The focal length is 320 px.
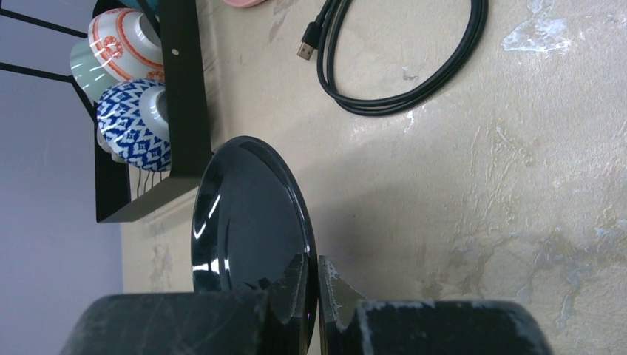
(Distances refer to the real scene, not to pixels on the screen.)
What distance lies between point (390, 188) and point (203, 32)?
36.5cm

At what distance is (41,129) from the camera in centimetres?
62.4

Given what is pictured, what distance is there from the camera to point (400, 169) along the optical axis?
23.6 cm

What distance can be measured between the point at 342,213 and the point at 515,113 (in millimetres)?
144

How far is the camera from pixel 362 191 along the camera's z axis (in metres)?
0.26

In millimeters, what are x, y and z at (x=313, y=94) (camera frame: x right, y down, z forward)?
(-5, -81, 297)

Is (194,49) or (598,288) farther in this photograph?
(194,49)

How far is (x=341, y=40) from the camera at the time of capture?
0.906 feet

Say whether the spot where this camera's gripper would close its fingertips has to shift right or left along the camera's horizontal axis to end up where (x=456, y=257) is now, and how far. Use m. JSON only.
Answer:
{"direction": "right", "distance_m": 0.091}

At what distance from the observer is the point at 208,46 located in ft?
1.42

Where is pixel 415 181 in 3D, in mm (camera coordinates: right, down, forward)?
(68, 0, 227)

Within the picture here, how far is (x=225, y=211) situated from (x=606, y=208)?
0.22 meters

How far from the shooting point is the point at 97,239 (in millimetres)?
655

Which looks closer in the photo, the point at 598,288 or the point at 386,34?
the point at 598,288

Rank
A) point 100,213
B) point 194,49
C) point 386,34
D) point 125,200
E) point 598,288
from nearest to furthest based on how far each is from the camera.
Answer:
point 598,288, point 386,34, point 194,49, point 100,213, point 125,200

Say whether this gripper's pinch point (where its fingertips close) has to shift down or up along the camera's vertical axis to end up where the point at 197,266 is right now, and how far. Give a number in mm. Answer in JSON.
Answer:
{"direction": "down", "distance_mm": 27}

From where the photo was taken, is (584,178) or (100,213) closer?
(584,178)

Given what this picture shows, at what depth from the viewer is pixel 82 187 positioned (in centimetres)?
65.3

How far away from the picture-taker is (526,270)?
180 millimetres

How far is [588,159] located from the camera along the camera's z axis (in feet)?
0.54

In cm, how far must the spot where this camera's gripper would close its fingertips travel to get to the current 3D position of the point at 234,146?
9.0

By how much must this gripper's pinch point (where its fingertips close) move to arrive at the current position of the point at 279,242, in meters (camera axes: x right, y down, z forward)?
(-0.020, -0.003, 0.029)

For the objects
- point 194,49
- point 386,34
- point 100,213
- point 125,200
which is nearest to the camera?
point 386,34

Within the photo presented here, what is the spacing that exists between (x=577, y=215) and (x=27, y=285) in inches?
31.01

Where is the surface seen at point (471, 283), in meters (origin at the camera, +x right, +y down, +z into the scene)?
(0.095, 0.064, 0.200)

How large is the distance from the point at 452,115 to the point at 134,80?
34.1cm

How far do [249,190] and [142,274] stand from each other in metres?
0.50
